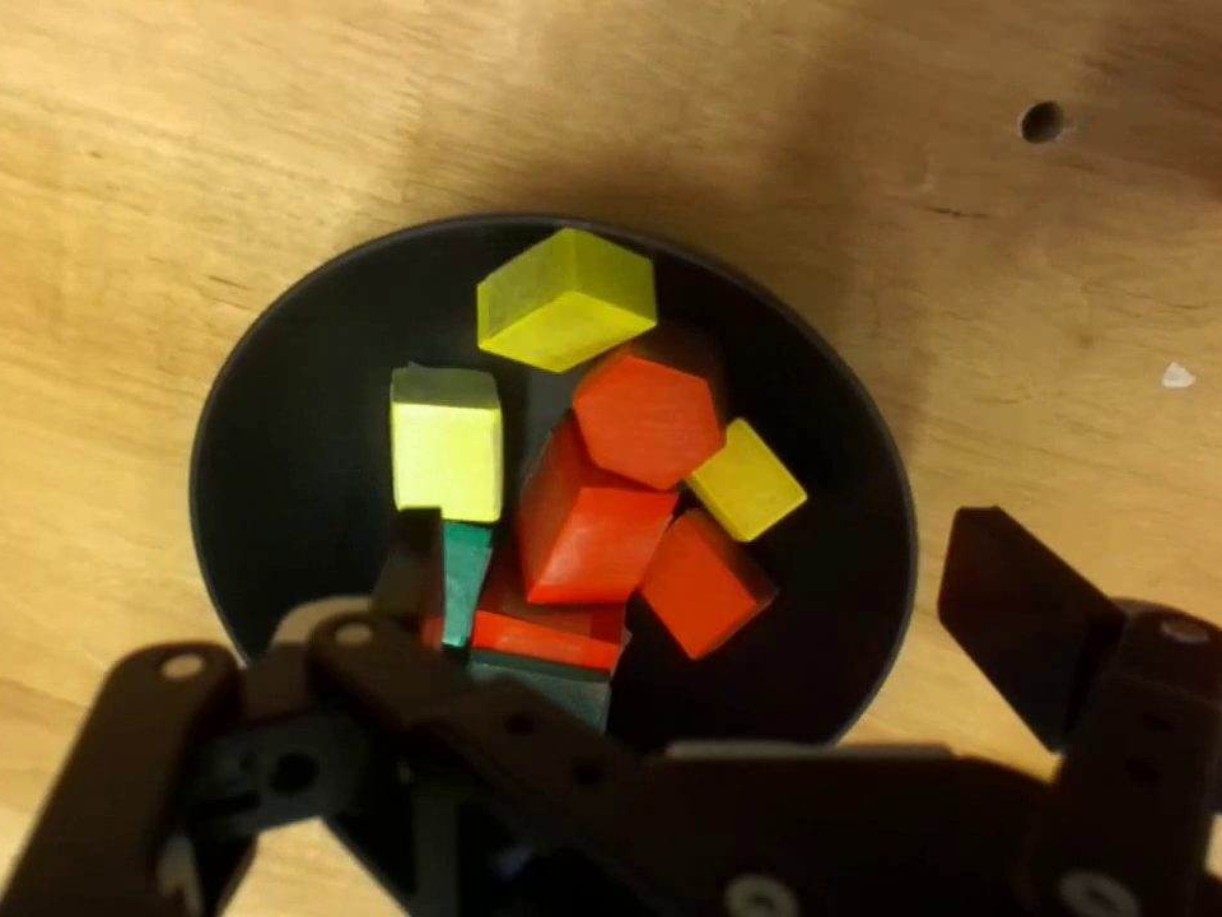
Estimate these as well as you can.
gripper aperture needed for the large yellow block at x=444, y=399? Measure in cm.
approx. 2.9 cm

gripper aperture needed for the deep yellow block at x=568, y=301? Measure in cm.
approx. 3.2 cm

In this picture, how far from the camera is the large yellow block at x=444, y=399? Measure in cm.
approx. 24.5 cm

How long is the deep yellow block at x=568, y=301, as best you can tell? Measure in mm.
approx. 45 mm

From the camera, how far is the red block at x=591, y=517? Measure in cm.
approx. 24.1 cm

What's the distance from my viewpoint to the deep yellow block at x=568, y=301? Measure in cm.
approx. 21.2 cm

